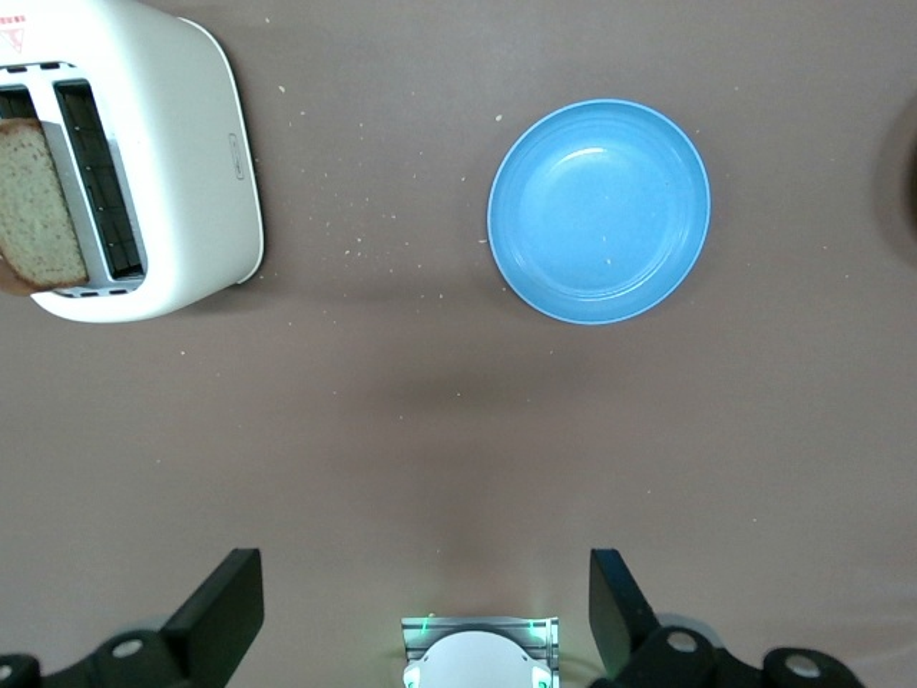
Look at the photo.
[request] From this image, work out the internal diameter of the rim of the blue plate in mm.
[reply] 188mm
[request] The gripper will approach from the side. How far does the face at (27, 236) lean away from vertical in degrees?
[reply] 3°
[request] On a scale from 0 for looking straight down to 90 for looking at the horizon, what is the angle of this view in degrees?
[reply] 19°
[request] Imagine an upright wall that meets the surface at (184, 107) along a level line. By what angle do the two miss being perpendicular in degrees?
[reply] 90°
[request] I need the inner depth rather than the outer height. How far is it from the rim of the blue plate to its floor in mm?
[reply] 17mm
